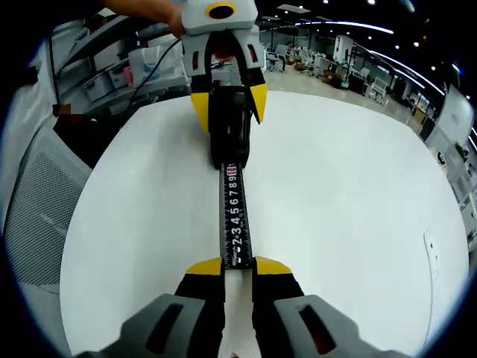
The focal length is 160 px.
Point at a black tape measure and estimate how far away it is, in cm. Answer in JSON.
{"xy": [237, 256], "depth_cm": 11.6}
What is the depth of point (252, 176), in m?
0.19
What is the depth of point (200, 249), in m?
0.13
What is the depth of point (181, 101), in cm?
34.6
